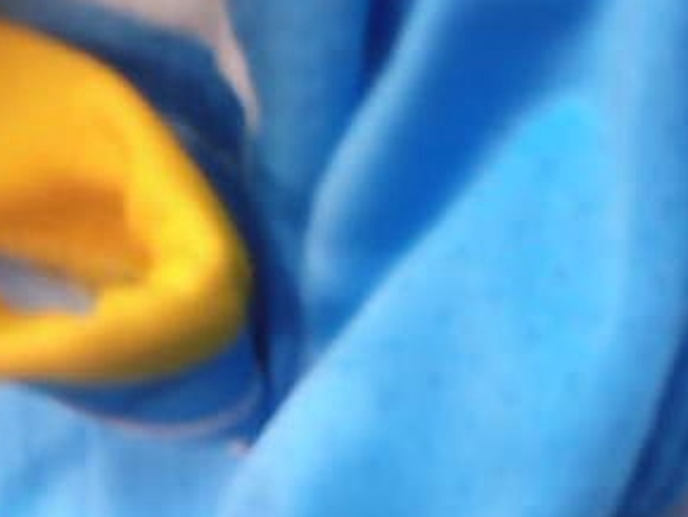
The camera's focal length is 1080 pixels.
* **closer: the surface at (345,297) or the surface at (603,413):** the surface at (603,413)
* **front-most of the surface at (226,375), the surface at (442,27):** the surface at (442,27)
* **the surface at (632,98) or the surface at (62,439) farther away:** the surface at (62,439)
